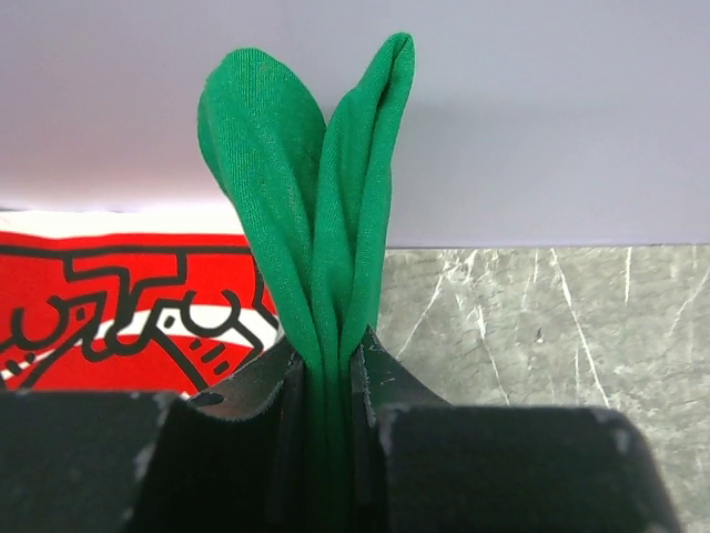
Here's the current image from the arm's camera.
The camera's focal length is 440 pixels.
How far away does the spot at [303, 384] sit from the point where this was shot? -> 10.1 cm
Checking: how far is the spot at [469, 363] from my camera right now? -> 40.2 cm
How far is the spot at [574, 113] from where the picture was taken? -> 40.4 cm
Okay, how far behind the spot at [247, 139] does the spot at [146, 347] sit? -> 16.6 cm
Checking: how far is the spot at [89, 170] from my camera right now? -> 32.1 cm
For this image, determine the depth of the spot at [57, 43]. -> 31.6 cm
